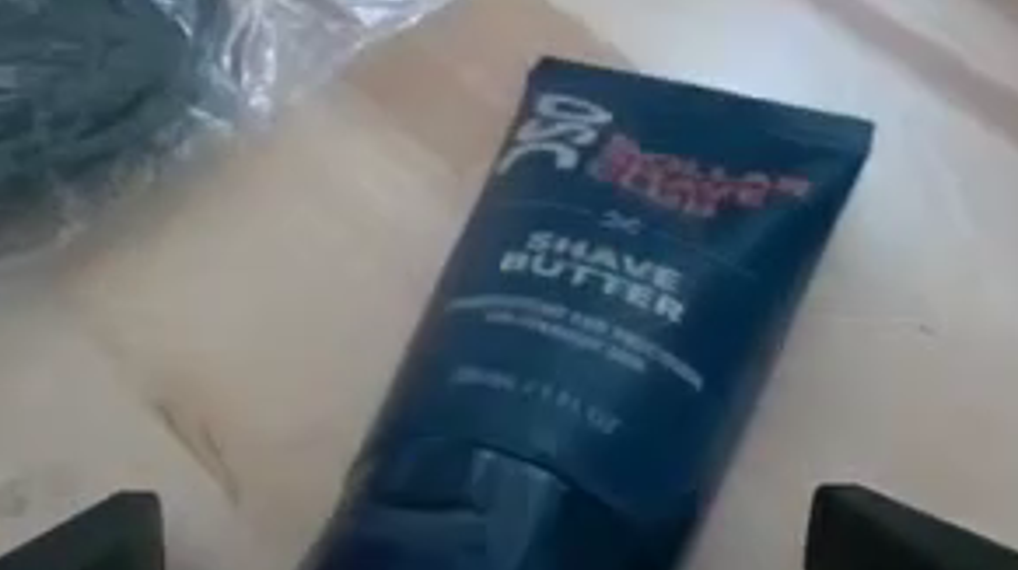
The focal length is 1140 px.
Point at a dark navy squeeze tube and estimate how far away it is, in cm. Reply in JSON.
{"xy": [571, 484], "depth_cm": 9.6}
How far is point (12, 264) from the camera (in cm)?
13.5
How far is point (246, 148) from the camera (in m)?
0.151
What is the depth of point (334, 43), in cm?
16.6
